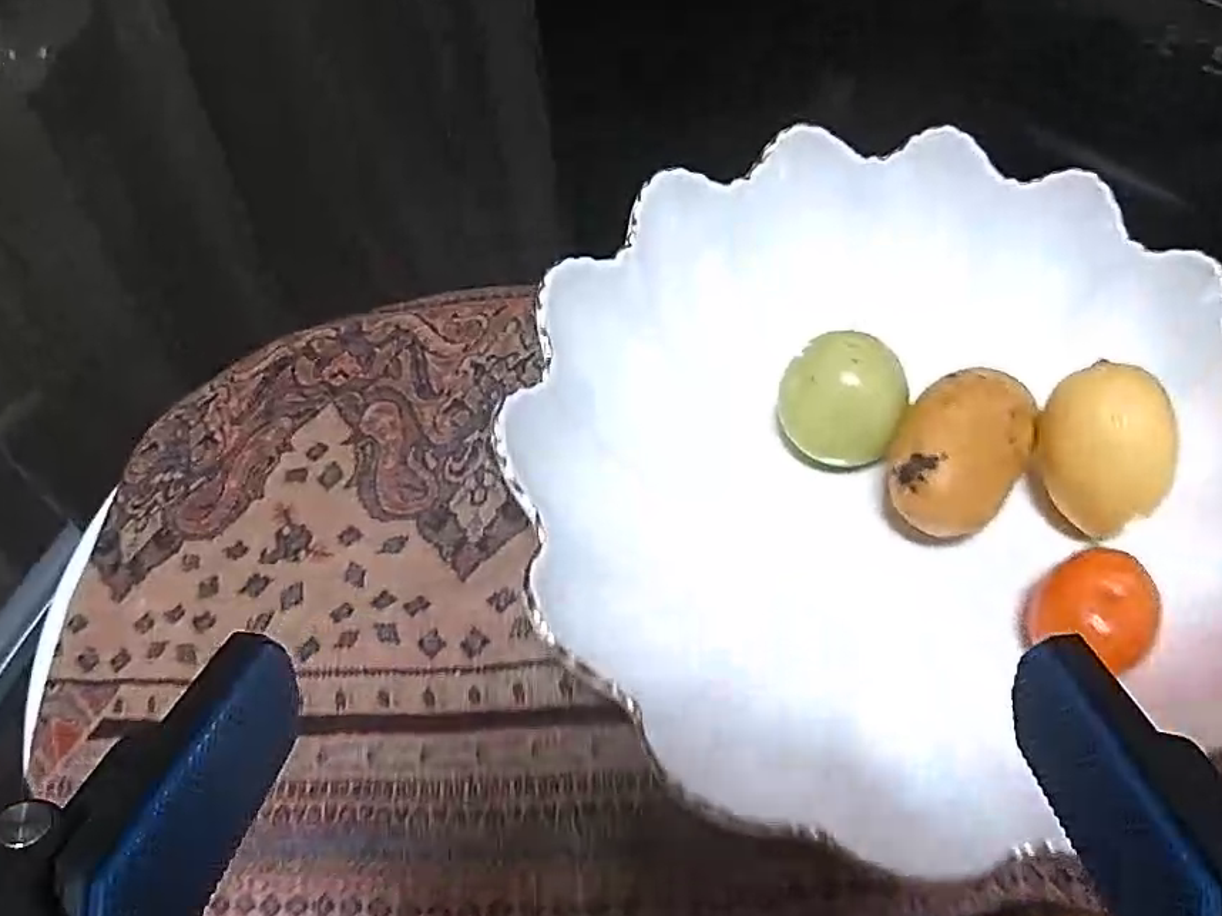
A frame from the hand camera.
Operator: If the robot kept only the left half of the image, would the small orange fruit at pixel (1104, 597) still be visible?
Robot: no
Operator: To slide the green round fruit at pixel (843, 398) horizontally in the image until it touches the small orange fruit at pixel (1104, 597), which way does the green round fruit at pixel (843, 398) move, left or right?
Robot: right
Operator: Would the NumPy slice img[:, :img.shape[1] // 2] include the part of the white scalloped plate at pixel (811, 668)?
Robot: no
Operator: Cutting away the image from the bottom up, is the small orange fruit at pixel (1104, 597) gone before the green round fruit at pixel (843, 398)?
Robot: yes
